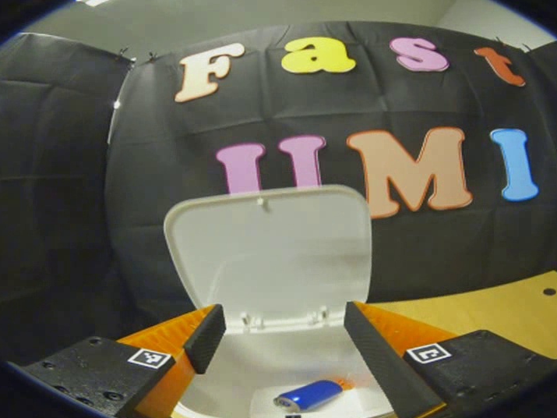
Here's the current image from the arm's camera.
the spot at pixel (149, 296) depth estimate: 78.6cm
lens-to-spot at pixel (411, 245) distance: 60.6cm
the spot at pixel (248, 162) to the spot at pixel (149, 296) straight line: 67.5cm
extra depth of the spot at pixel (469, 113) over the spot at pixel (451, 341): 39.6cm
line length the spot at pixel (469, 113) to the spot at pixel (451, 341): 69.1cm
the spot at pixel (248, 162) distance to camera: 66.8cm
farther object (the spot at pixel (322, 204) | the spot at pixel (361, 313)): the spot at pixel (322, 204)
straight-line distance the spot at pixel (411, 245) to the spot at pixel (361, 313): 58.3cm
